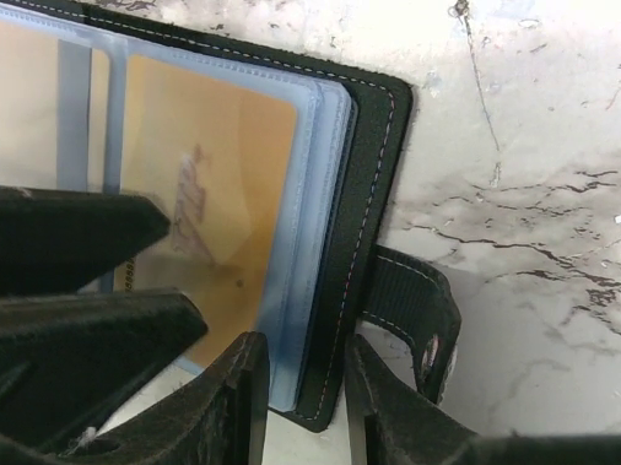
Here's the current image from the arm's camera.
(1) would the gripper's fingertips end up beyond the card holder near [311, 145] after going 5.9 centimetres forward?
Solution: Yes.
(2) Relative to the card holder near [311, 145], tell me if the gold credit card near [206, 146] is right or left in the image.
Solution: Left.
